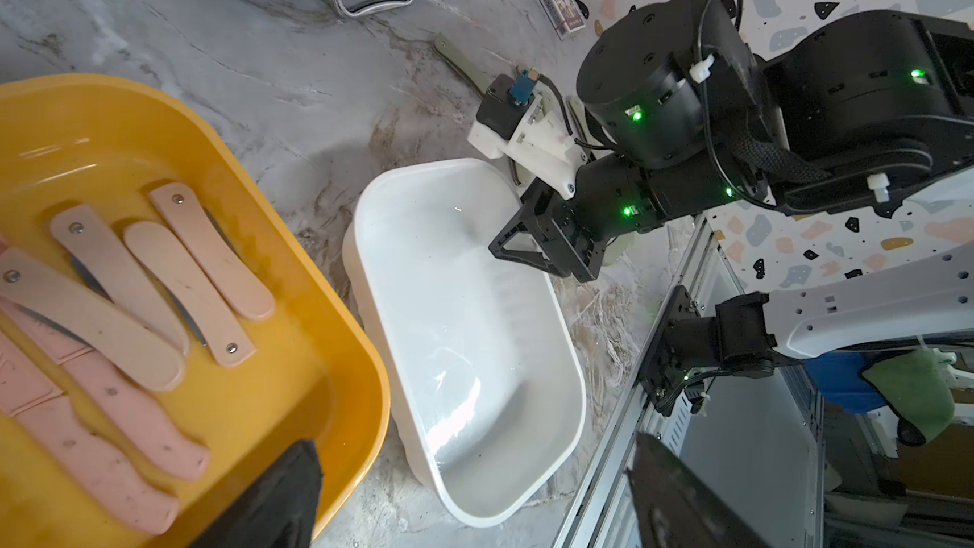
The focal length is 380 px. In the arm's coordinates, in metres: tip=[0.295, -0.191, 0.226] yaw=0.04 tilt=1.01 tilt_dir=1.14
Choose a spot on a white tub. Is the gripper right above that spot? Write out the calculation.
White tub: pixel (465, 326)
Going straight down, the gripper lands at: (290, 423)
Offset right in the image ≈ 0.138 m
Offset up in the image ≈ 0.073 m
Image right, in the arm's axes = (cos(yaw), sin(yaw)) = (cos(0.04), sin(0.04)) = (0.999, 0.040)
Image up, in the arm's axes = (-sin(yaw), cos(yaw)) = (-0.040, 0.999)
Move = offset right × image right + offset up × image up = 0.138 × (0.999, 0.040) + 0.073 × (-0.040, 0.999) = (0.135, 0.078) m
Goal = tip + move = (0.295, -0.191) + (0.135, 0.078) = (0.430, -0.113) m
Distance to move = √(0.135² + 0.078²) = 0.156 m
Lined up (within 0.02 m)? 0.156 ≥ 0.02, so no
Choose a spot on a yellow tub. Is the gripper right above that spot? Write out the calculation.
Yellow tub: pixel (40, 143)
Going straight down, the gripper lands at: (290, 423)
Offset right in the image ≈ -0.149 m
Offset up in the image ≈ 0.129 m
Image right, in the arm's axes = (cos(yaw), sin(yaw)) = (cos(0.04), sin(0.04)) = (0.999, 0.040)
Image up, in the arm's axes = (-sin(yaw), cos(yaw)) = (-0.040, 0.999)
Move = offset right × image right + offset up × image up = -0.149 × (0.999, 0.040) + 0.129 × (-0.040, 0.999) = (-0.154, 0.123) m
Goal = tip + move = (0.295, -0.191) + (-0.154, 0.123) = (0.141, -0.068) m
Distance to move = √((-0.154)² + 0.123²) = 0.197 m
Lined up (within 0.02 m)? 0.197 ≥ 0.02, so no
